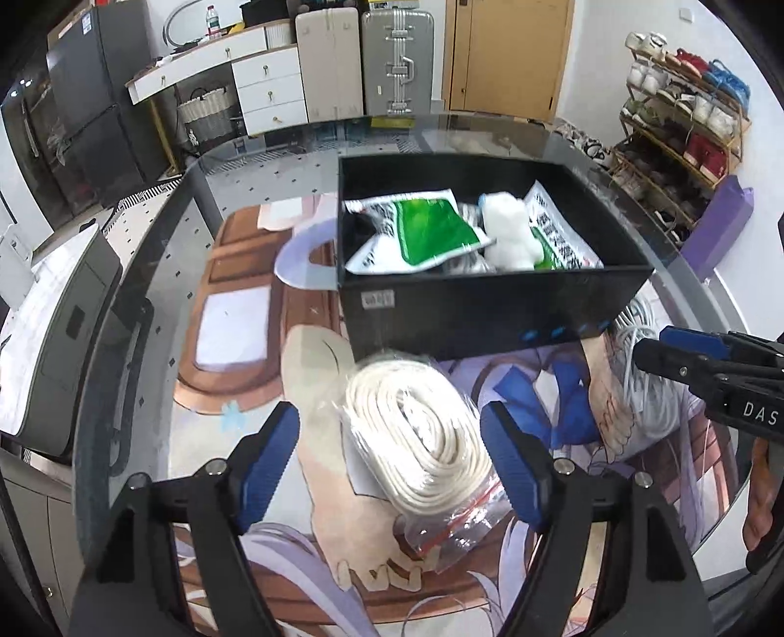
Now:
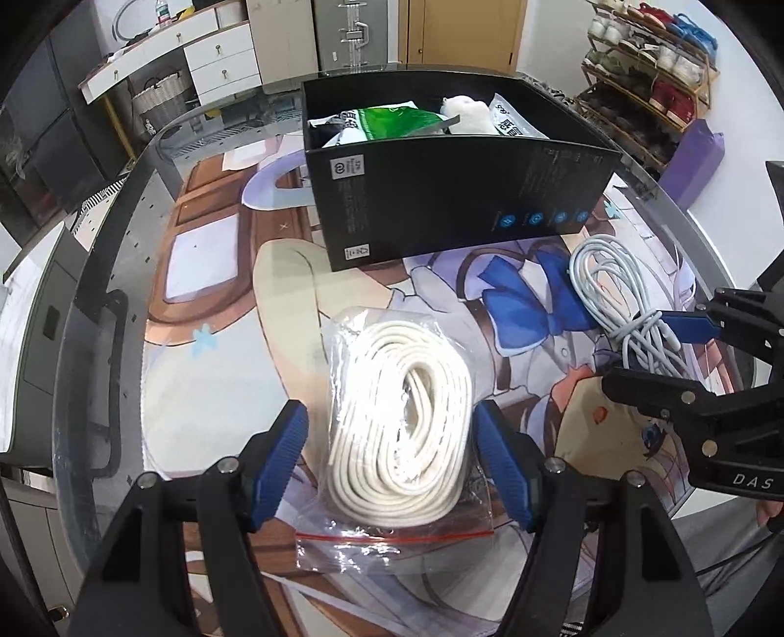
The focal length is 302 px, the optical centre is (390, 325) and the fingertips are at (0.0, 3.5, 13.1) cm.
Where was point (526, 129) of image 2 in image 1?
[561, 226]
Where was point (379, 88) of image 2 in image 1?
[418, 170]
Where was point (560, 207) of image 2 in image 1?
[583, 319]
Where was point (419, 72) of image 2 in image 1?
[459, 154]
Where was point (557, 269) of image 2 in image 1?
[570, 379]
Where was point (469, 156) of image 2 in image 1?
[498, 292]
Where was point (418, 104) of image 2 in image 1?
[456, 194]
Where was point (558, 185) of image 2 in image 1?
[584, 302]
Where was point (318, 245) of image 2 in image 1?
[345, 339]
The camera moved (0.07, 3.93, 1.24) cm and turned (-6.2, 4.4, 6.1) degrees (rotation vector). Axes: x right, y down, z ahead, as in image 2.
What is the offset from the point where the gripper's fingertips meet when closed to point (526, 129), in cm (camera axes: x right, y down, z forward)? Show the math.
Same point in image 1: (561, 226)
Lens distortion: too large to triangulate
Depth ≈ 16.5 cm
Right of the camera ≈ 9.7 cm
Down from the camera ≈ -14.0 cm
Offset = (right, down, depth) - fingertips = (9.7, -14.0, 16.5) - (0.0, 3.5, 13.1) = (9.7, -17.5, 3.4) cm
Is that point where the fingertips would close? no
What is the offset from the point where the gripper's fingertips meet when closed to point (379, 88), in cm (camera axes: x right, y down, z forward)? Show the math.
Same point in image 1: (418, 170)
Lens distortion: too large to triangulate
Depth ≈ 16.3 cm
Right of the camera ≈ -0.8 cm
Down from the camera ≈ -16.6 cm
Offset = (right, down, depth) - fingertips = (-0.8, -16.6, 16.3) - (0.0, 3.5, 13.1) = (-0.8, -20.1, 3.2) cm
Is that point where the fingertips would close? no
